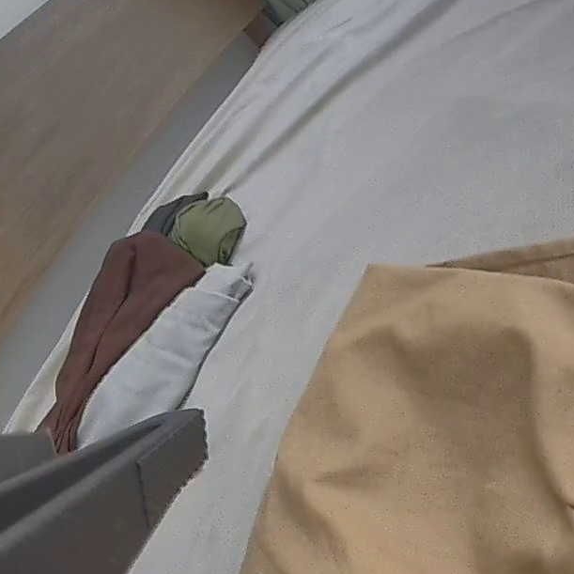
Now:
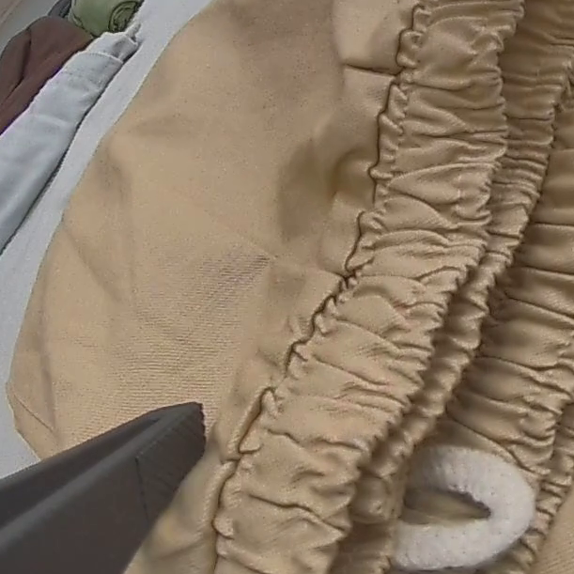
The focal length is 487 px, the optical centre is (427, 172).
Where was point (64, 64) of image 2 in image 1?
[177, 295]
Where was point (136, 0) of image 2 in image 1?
[240, 225]
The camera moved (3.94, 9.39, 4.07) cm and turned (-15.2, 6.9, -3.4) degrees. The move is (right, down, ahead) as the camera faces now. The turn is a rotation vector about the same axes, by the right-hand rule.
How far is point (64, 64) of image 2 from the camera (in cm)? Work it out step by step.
In image 1: (177, 295)
Lens distortion: too large to triangulate
Depth ≈ 40.6 cm
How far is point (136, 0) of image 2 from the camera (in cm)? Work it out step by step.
In image 1: (240, 225)
Lens distortion: too large to triangulate
Depth ≈ 46.6 cm
